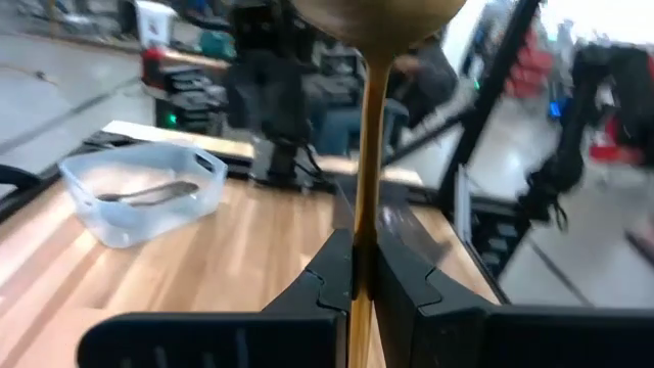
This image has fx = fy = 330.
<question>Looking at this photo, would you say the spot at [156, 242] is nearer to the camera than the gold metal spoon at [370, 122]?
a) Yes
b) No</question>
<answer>b</answer>
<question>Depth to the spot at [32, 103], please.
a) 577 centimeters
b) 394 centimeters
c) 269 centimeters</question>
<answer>c</answer>
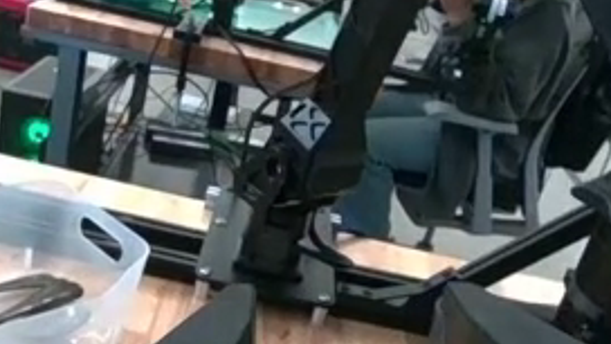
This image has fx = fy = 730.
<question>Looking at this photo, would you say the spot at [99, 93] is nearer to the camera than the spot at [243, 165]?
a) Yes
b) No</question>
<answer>b</answer>
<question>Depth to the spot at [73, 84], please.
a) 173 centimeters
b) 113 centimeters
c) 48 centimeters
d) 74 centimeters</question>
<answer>a</answer>
